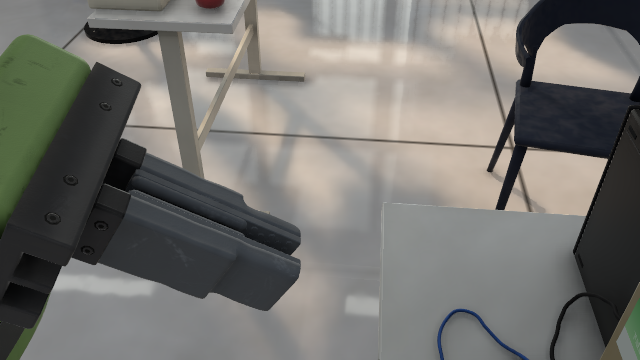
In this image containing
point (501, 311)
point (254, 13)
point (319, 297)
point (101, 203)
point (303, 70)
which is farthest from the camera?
point (303, 70)

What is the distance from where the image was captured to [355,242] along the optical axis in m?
2.061

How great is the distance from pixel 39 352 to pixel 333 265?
941 millimetres

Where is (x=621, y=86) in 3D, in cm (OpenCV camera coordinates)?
(154.8, -48.0, 295.4)

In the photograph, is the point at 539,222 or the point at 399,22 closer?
the point at 539,222

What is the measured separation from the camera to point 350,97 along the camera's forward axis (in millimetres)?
2863

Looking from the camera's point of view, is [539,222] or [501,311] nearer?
[501,311]

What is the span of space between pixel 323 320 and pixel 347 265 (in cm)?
24.7

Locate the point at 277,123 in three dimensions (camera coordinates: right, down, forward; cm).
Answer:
(-19.8, -26.3, 267.6)

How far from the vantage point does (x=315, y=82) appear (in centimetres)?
298.3

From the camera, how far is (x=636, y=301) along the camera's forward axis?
470 mm

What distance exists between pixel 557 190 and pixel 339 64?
1370 millimetres

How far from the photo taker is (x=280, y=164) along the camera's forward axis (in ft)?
7.959

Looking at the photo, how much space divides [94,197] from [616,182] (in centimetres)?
80.6

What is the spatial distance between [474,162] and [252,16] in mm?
1271

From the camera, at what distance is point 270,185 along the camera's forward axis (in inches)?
91.15

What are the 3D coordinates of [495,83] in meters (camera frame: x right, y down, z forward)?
(0.908, -0.499, 2.977)

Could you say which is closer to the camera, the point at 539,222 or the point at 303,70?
the point at 539,222

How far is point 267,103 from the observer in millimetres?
2817

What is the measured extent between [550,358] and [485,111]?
2.090 metres

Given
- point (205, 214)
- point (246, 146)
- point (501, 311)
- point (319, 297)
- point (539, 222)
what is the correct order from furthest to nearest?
point (246, 146) > point (319, 297) > point (539, 222) > point (501, 311) > point (205, 214)

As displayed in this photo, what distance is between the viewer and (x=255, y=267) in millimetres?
227

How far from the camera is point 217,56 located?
10.550ft
